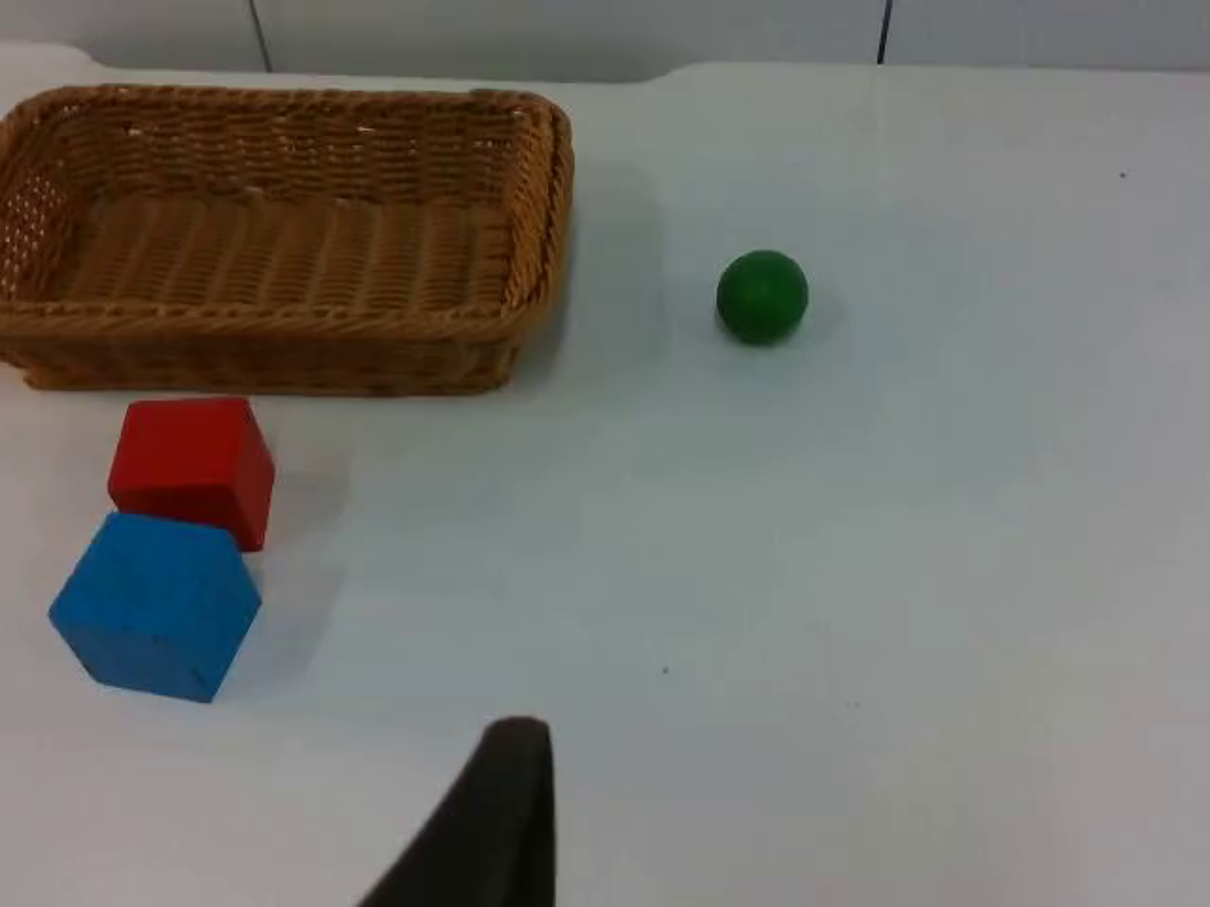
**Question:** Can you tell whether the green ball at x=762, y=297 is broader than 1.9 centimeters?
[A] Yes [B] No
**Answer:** [A]

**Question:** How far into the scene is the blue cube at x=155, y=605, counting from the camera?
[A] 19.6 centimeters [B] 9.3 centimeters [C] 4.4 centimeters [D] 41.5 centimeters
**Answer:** [D]

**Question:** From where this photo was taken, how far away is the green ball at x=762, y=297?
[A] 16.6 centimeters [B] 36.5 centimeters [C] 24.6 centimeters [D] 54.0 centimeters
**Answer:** [D]

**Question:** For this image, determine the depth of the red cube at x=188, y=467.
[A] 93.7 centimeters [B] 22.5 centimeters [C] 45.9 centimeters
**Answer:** [C]

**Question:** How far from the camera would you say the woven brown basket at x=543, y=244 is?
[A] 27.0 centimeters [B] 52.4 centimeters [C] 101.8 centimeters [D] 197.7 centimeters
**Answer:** [B]

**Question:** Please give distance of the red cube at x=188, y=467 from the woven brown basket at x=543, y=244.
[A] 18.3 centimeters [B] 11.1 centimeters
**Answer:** [A]

